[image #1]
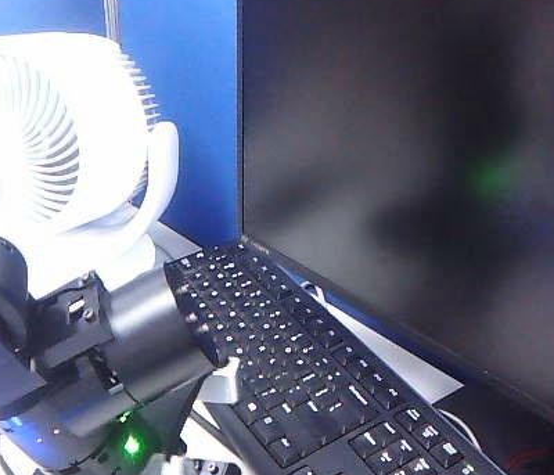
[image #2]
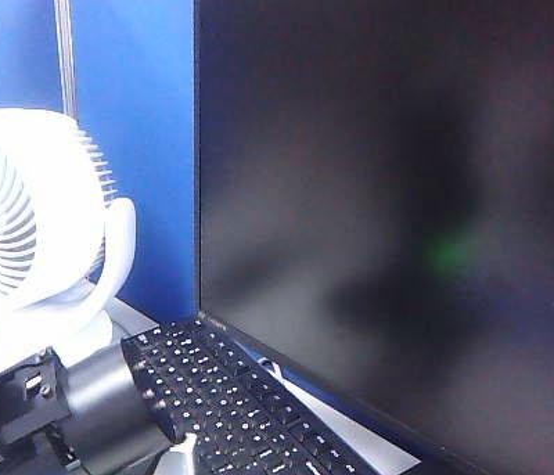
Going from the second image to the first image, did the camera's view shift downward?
Yes.
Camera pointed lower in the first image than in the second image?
Yes.
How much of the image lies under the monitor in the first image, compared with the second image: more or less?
More.
